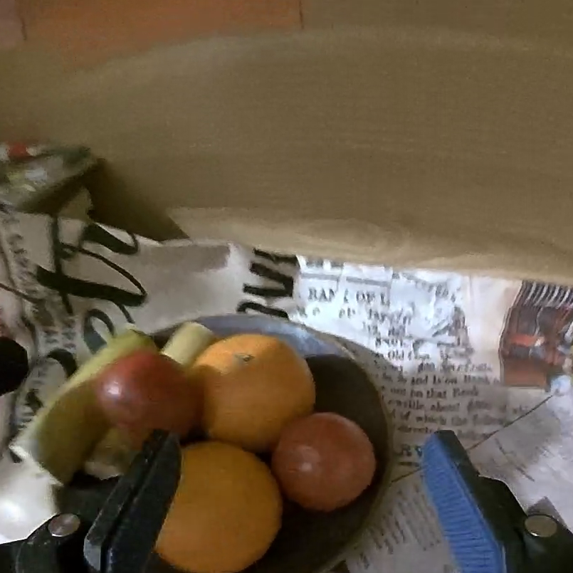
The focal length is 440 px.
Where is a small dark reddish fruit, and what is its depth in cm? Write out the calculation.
Location: (321, 457)
Edge pixels: (303, 417), (344, 505)
Size in pixels = √((344 - 303)² + (505 - 417)²) = 97 px
Physical size ≈ 4.5 cm
Distance from the camera = focal length × physical size / size in pixels = 440 × 4.5 / 97 = 20.4 cm
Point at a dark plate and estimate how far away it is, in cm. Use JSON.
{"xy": [309, 544], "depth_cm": 18.6}
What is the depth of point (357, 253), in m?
0.322
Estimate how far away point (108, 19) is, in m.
0.235
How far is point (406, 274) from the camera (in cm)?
31.3
